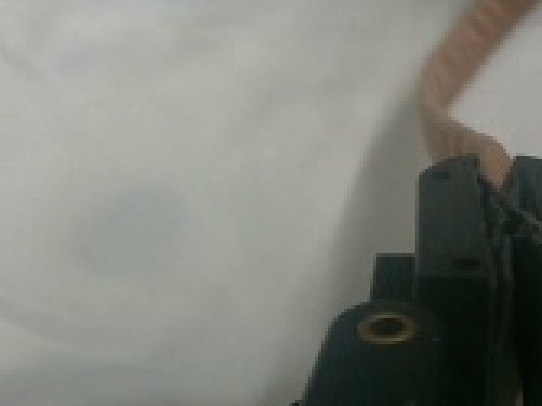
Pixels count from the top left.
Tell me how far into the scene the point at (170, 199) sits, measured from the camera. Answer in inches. 6.4
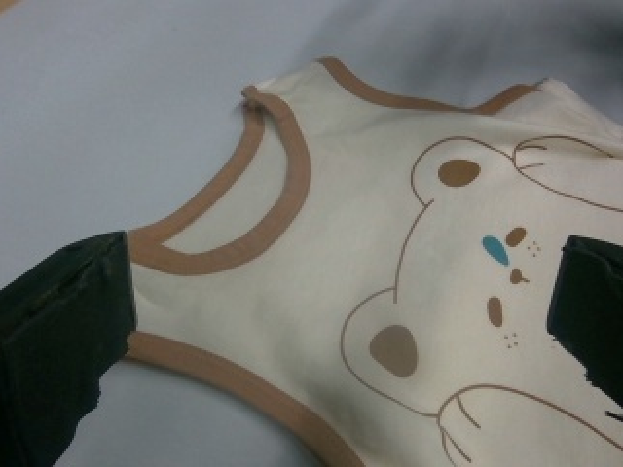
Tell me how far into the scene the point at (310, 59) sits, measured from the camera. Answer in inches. 11.4
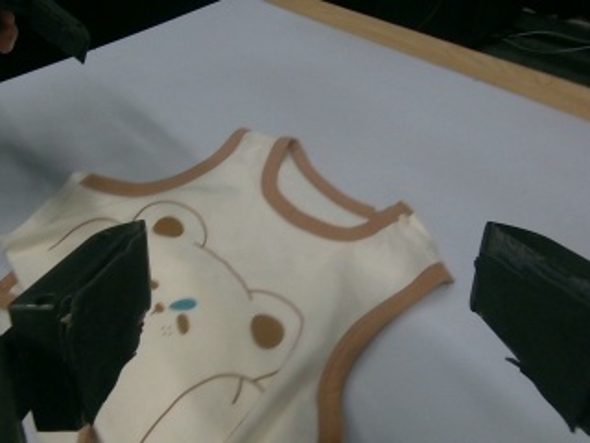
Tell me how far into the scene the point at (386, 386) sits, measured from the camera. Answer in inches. 8.5
